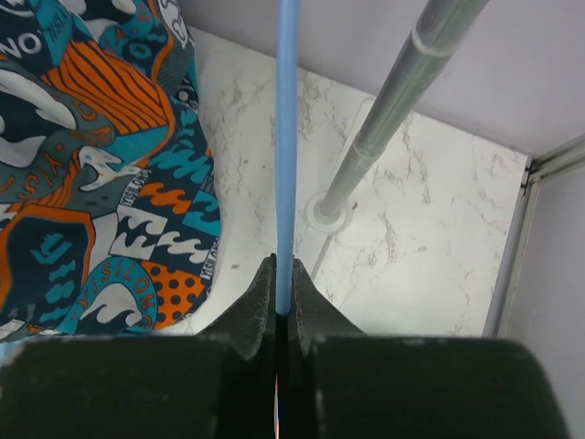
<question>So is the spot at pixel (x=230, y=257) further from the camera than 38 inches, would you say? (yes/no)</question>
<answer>no</answer>
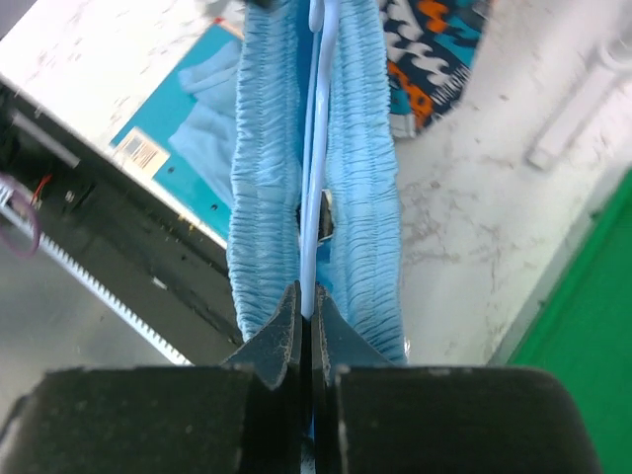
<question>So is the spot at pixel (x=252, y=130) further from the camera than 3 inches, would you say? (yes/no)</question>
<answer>yes</answer>
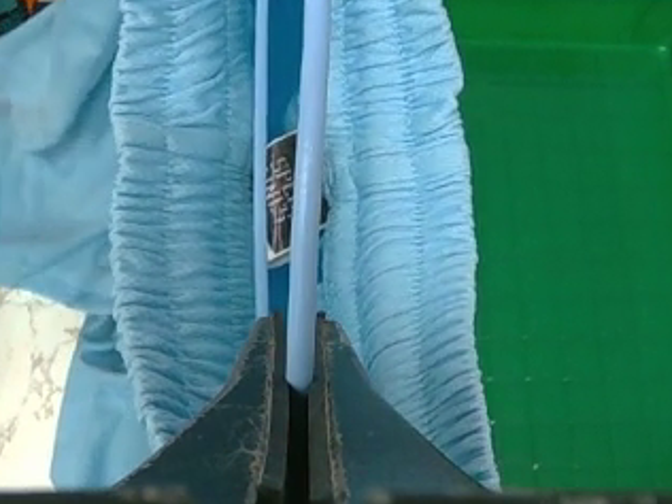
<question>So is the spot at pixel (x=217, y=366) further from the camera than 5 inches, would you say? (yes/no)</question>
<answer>yes</answer>
